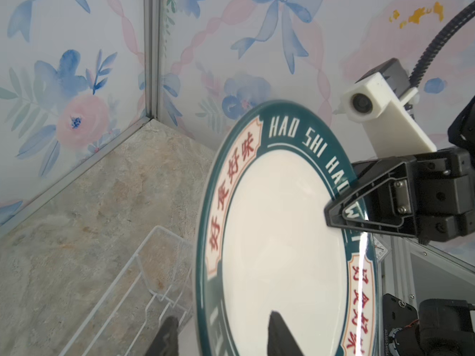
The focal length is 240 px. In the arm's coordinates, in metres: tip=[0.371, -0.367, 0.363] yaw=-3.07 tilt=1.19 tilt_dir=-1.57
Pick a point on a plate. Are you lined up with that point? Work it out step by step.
Plate: at (286, 264)
Going straight down, the gripper lands at: (216, 329)
Offset right in the image ≈ 0.052 m
Offset up in the image ≈ 0.045 m
Image right, in the arm's axes = (cos(yaw), sin(yaw)) = (cos(-3.07), sin(-3.07)) = (-0.997, -0.072)
Image up, in the arm's axes = (-sin(yaw), cos(yaw)) = (0.072, -0.997)
Move = offset right · image right + offset up · image up = 0.052 · (-0.997, -0.072) + 0.045 · (0.072, -0.997) = (-0.049, -0.049) m
Target = tip + move = (0.371, -0.367) + (-0.049, -0.049) = (0.322, -0.416) m
Distance to move = √((-0.049)² + (-0.049)²) = 0.069 m
Lined up (within 0.02 m)? 0.069 ≥ 0.02, so no
